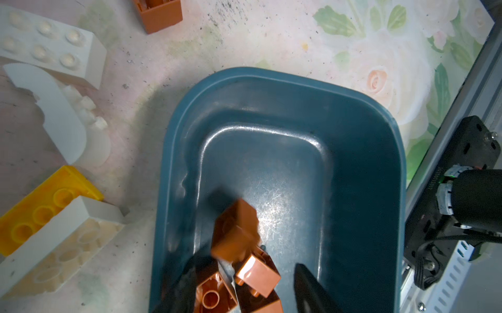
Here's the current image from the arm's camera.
From where the fingers are now, what move reaches the small white brick near x=42, y=42? Give all three directions. (in centimeters)
Answer: 13.2 cm to the left, 10.6 cm up, 8.0 cm forward
